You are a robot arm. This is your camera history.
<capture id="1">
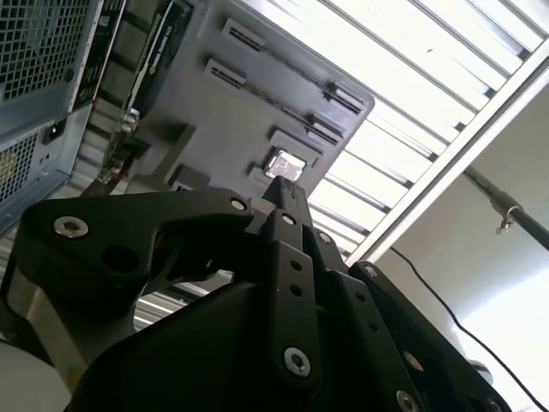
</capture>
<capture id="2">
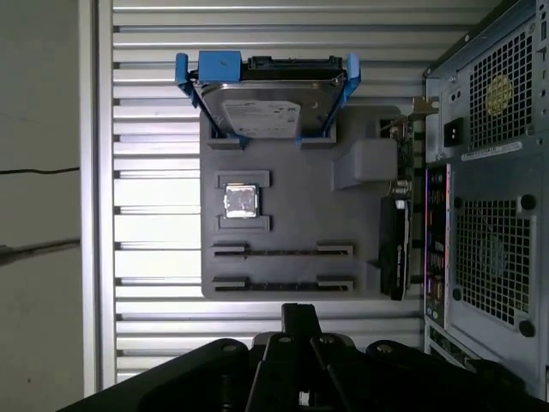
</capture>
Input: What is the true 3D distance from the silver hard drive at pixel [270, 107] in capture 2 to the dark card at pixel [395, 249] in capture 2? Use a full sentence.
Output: A string stretched from the silver hard drive at pixel [270, 107] in capture 2 to the dark card at pixel [395, 249] in capture 2 would measure 6.3 inches.
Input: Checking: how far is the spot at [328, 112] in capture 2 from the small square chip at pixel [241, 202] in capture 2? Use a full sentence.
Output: The vector from the spot at [328, 112] in capture 2 to the small square chip at pixel [241, 202] in capture 2 has a length of 5.1 inches.
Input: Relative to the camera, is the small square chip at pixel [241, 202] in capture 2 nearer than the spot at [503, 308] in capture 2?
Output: no
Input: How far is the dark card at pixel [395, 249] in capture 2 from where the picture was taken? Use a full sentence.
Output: The dark card at pixel [395, 249] in capture 2 has a depth from the camera of 11.6 inches.
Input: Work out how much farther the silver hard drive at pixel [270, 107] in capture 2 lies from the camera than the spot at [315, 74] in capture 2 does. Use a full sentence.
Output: Depth-wise, the silver hard drive at pixel [270, 107] in capture 2 exceeds the spot at [315, 74] in capture 2 by 1.6 inches.
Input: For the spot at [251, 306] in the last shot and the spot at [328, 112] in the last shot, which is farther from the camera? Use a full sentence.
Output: Between the spot at [251, 306] in the last shot and the spot at [328, 112] in the last shot, the more distant from the lens is the spot at [251, 306] in the last shot.
